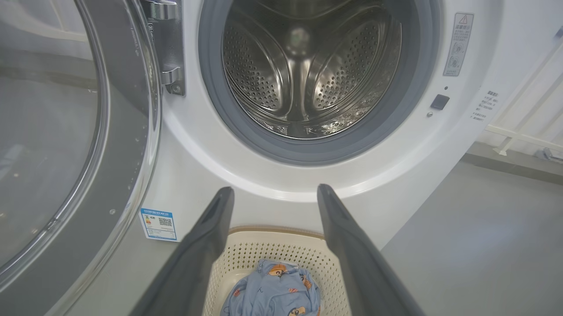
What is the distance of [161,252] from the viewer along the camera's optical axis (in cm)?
48.3

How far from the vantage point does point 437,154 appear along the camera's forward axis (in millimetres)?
358

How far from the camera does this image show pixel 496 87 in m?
0.293

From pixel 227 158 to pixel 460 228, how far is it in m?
0.876

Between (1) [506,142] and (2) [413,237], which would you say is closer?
(2) [413,237]

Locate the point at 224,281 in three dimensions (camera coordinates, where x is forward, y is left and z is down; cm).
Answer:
(44.6, 11.5, 26.5)

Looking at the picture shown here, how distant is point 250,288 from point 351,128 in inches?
13.52

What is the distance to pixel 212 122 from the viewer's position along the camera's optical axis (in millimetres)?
335

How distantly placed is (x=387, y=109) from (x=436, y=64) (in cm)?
8.7

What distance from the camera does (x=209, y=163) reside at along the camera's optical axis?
0.367 m

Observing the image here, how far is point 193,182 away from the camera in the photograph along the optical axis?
382mm

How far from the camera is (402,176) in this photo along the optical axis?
38.6 centimetres

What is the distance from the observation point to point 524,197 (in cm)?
105.3

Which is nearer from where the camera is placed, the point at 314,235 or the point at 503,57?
the point at 503,57

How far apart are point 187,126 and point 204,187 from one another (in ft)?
0.385

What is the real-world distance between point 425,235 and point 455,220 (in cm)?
20.6

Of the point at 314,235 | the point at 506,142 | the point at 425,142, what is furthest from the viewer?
the point at 506,142

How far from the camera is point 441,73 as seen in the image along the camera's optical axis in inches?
11.73

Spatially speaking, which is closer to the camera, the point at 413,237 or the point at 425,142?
the point at 425,142

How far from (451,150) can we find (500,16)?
0.643ft

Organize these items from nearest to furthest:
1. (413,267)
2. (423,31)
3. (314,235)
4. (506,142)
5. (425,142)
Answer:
(423,31) < (425,142) < (314,235) < (413,267) < (506,142)

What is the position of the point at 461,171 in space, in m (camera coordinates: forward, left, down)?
(1.142, -0.969, 0.095)

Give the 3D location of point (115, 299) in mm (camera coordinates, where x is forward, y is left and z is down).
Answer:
(395, 313, 275)
